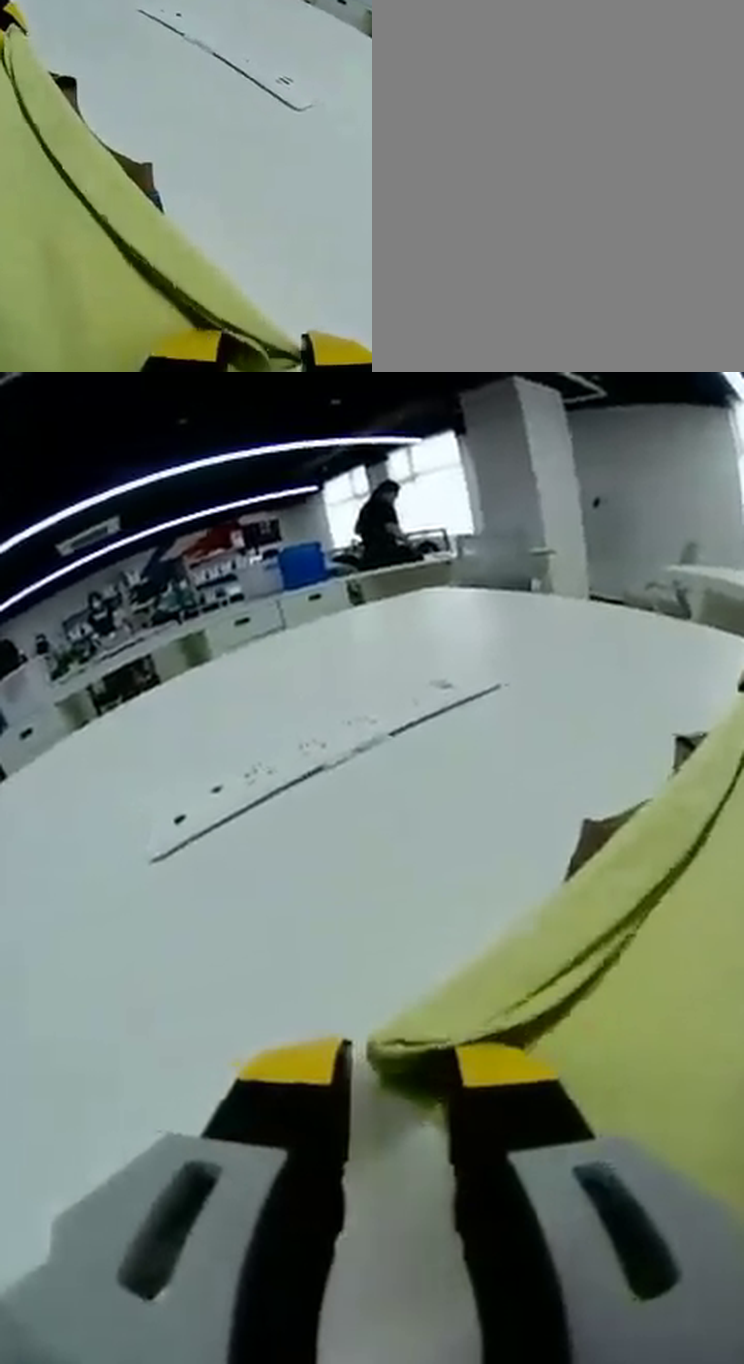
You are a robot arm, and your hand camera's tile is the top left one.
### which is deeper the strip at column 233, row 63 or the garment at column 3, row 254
The strip.

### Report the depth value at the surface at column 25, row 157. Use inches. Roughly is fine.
About 7 in.

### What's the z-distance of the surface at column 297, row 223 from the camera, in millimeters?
About 168 mm.

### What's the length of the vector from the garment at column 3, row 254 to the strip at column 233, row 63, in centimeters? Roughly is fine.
About 27 cm.

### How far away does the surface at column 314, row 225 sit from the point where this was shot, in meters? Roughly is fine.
About 0.17 m.

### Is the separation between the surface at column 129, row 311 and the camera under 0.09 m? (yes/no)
No.

